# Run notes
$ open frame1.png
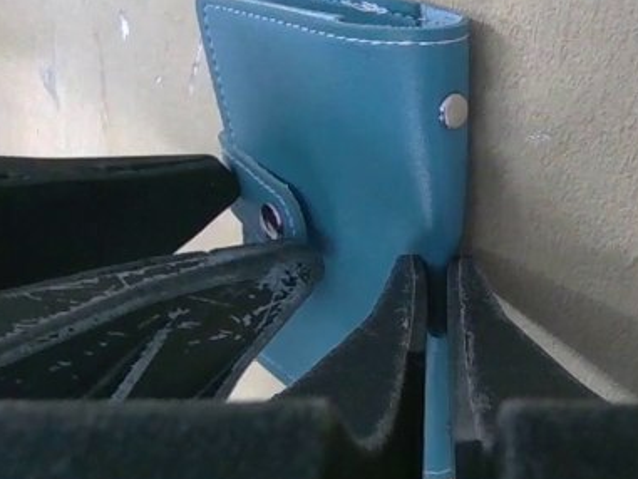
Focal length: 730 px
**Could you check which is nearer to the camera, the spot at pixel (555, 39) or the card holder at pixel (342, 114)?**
Looks like the spot at pixel (555, 39).

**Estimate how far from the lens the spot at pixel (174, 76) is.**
Roughly 0.226 m from the viewpoint.

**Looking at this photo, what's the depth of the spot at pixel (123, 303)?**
The depth is 0.136 m.

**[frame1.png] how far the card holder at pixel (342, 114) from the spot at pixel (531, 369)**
My estimate is 0.076 m.

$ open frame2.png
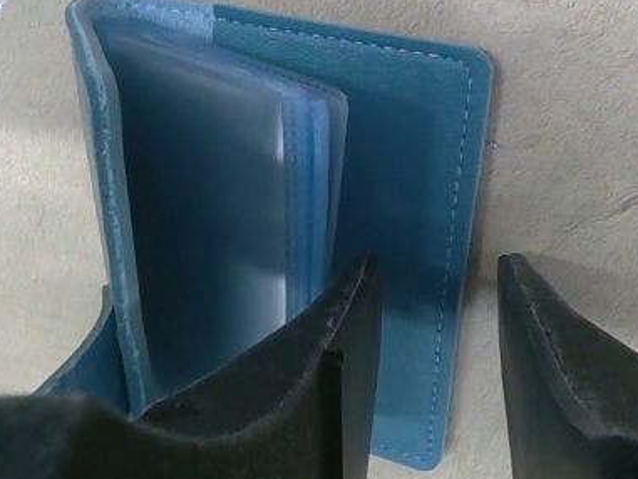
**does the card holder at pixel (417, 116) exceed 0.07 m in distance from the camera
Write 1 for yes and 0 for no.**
1

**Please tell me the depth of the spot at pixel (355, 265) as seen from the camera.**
I'd say 0.139 m.

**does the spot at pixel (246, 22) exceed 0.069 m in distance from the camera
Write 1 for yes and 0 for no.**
1

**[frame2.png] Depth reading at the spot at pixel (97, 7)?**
The depth is 0.158 m.

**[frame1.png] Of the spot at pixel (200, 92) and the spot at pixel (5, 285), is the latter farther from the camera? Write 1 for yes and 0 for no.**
0

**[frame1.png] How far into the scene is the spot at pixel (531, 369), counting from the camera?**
Roughly 0.085 m from the viewpoint.

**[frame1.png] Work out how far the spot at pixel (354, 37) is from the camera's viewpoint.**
I'd say 0.134 m.

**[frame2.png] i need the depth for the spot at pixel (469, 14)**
I'd estimate 0.129 m.

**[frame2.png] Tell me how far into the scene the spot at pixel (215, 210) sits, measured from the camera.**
0.146 m, roughly.

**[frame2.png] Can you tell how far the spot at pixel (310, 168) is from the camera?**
Around 0.135 m.

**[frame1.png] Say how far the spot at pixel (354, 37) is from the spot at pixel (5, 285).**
Around 0.098 m, point to point.

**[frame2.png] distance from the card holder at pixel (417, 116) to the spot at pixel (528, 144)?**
About 0.022 m, straight-line.

